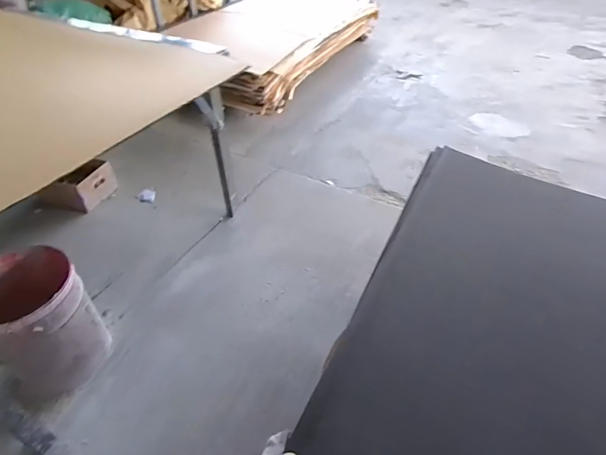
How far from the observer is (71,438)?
1121 mm

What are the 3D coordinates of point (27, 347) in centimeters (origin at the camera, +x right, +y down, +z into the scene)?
(-74.8, 32.6, 101.1)

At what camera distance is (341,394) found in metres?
0.603

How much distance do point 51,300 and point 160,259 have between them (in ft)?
2.151

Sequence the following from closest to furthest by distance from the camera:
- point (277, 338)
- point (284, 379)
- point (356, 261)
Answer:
point (284, 379) → point (277, 338) → point (356, 261)

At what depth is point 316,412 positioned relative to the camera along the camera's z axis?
0.591 m

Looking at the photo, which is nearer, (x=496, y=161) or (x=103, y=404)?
(x=103, y=404)

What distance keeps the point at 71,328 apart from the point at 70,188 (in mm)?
1103

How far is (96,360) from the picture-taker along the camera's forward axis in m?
1.269

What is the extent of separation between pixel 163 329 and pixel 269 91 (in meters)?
1.881

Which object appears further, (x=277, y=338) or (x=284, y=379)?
(x=277, y=338)

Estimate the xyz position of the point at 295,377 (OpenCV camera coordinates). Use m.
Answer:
(-0.029, 0.525, 1.319)

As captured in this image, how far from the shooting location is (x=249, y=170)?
2.287 metres

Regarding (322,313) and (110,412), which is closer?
(110,412)

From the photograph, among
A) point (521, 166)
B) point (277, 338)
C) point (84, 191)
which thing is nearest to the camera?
point (277, 338)

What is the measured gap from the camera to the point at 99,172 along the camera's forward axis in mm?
2042

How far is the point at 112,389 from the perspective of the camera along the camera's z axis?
1.215 metres

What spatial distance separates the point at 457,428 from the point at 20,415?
1.203 metres

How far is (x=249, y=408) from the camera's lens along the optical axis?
1247 mm

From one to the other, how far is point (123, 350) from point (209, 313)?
12.73 inches

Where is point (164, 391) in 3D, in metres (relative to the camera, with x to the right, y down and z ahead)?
(-0.461, 0.543, 1.238)

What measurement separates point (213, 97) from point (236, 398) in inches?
44.33

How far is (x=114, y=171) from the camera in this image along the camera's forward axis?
208.8 cm
